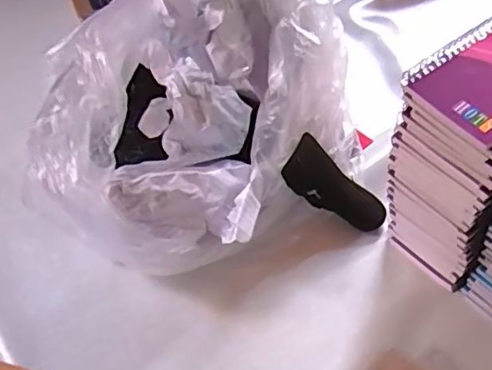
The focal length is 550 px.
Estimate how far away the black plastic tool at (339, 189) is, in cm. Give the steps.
Opposite edges: (293, 151), (377, 231)
Real size parallel to the image plane ≈ 12.0 cm
Apparent size = sqrt((377 - 293)^2 + (231 - 151)^2) = 116 px
Depth = focal length * real size / apparent size = 550 * 12.0 / 116 = 56.9 cm
